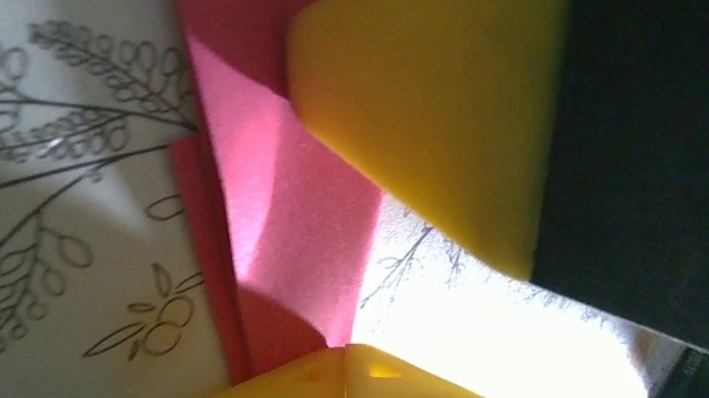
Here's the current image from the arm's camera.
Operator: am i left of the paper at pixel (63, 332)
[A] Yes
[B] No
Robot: [B] No
